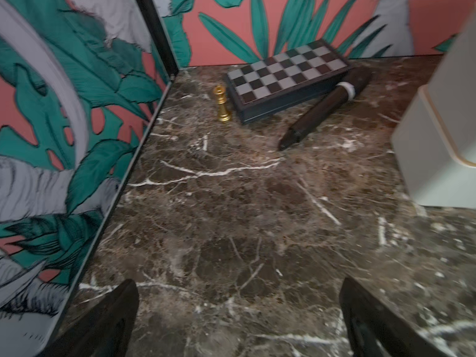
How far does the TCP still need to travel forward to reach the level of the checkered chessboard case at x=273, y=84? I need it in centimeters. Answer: 38.7
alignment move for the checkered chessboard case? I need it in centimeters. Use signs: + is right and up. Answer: [7.5, 4.7]
